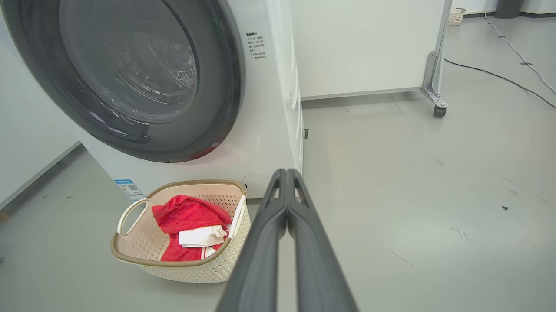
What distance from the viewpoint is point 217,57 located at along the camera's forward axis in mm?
353

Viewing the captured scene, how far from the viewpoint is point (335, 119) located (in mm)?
984

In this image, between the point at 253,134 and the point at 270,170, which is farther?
the point at 270,170

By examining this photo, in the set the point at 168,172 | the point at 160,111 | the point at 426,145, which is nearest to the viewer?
the point at 160,111

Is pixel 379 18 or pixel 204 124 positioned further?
pixel 379 18

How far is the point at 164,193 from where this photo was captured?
1.861 feet

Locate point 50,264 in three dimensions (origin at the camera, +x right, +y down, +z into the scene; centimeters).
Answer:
(-68.0, 28.0, 59.4)

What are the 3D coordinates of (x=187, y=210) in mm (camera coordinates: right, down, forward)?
(-208, 91, 490)

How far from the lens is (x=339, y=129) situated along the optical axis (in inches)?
36.01

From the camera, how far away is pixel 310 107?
1.117 meters

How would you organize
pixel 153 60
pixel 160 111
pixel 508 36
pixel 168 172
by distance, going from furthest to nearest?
pixel 508 36 > pixel 168 172 > pixel 160 111 > pixel 153 60

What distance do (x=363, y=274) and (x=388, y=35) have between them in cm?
86.2

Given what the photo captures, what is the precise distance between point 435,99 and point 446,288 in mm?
766

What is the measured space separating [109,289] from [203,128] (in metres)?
0.476

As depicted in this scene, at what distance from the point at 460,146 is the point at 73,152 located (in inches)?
73.12

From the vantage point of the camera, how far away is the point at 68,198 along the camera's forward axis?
83.5 centimetres

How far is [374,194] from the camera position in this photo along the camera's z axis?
2.022ft

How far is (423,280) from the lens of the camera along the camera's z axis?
421mm

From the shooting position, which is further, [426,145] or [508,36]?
[508,36]

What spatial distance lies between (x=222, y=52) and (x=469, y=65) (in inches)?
61.35

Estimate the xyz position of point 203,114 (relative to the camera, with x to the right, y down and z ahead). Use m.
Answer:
(-0.150, -0.117, 0.432)

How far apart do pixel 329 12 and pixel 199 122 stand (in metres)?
0.694

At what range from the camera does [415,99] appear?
1.001 meters
